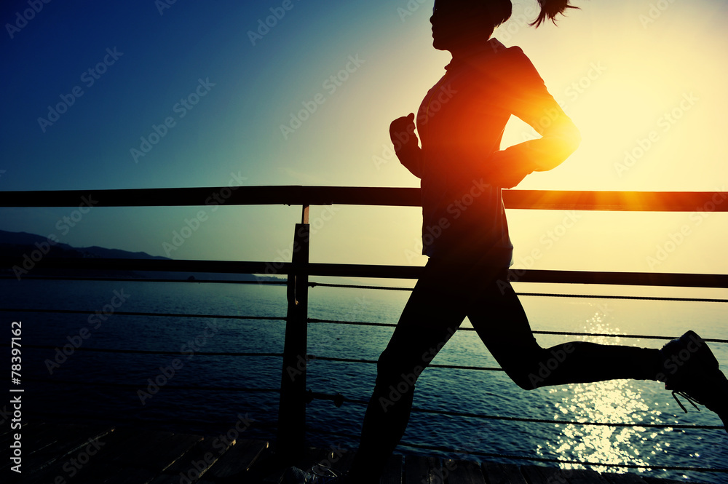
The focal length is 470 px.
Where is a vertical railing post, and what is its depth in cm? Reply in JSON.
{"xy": [295, 351], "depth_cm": 180.6}
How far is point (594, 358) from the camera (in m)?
1.333
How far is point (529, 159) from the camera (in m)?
1.172
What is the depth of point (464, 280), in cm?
128.5
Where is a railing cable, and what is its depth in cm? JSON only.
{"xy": [531, 421], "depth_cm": 166.3}
